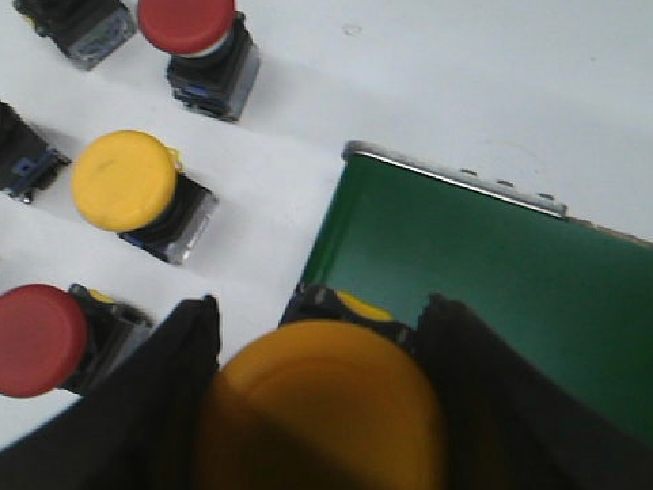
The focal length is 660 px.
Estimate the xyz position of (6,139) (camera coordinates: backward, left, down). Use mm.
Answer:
(-277, 134, -44)

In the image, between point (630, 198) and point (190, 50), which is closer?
point (190, 50)

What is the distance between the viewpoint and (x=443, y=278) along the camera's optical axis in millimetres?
232

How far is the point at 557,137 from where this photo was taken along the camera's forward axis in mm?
310

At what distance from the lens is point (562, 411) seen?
8.6 cm

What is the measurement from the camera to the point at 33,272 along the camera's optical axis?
0.31m

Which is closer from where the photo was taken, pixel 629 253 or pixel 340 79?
pixel 629 253

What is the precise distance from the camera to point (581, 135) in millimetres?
309

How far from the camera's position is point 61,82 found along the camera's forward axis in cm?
32.9

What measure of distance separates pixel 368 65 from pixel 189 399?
0.809ft

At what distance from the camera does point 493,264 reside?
0.761ft

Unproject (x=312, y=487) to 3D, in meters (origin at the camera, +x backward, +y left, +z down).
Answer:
(-0.101, 0.002, 0.035)

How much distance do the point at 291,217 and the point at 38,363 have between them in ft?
0.41

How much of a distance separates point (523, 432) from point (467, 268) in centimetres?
15.2

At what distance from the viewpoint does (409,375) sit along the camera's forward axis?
107 mm

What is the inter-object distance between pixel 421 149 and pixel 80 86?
172 millimetres
